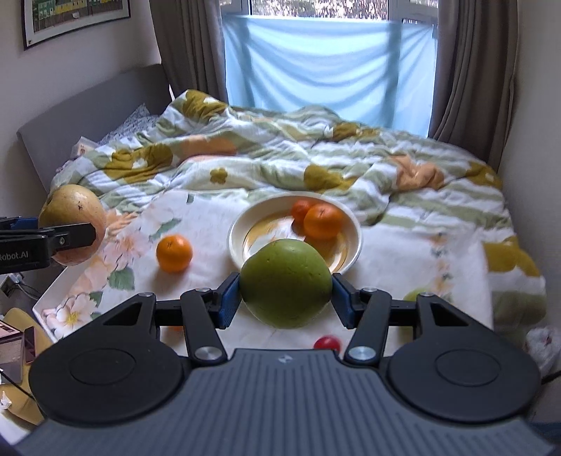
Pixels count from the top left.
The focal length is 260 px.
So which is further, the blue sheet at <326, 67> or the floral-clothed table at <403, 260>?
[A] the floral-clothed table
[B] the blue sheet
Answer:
[B]
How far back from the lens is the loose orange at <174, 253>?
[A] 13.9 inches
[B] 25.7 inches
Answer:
[A]
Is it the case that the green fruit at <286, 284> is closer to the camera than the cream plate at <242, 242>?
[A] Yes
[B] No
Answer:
[A]
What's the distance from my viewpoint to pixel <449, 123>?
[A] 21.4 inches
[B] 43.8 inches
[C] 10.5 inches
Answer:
[B]
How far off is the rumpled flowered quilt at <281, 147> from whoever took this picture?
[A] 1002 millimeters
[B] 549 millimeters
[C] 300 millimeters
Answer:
[A]
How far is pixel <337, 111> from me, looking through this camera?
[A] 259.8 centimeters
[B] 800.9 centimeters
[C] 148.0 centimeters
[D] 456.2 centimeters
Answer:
[C]
